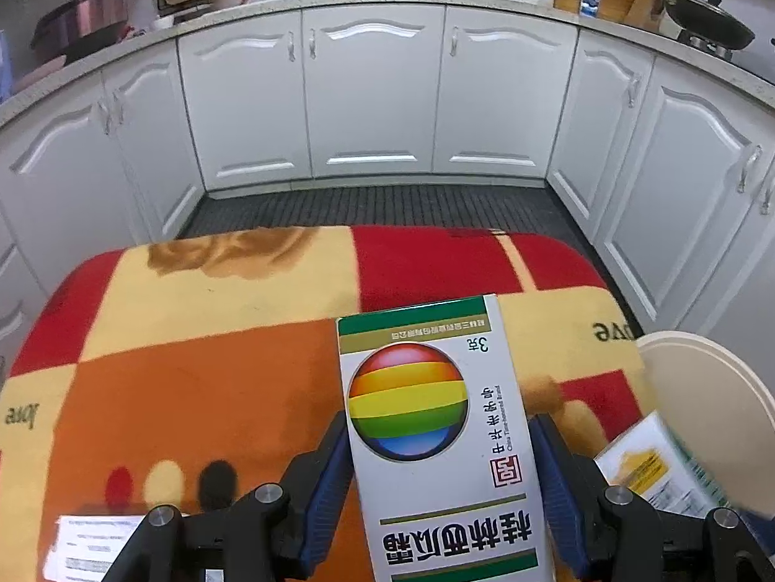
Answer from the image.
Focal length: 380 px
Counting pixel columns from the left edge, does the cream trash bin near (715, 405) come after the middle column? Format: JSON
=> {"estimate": "yes"}
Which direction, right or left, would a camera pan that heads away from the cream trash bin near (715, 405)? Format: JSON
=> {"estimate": "left"}
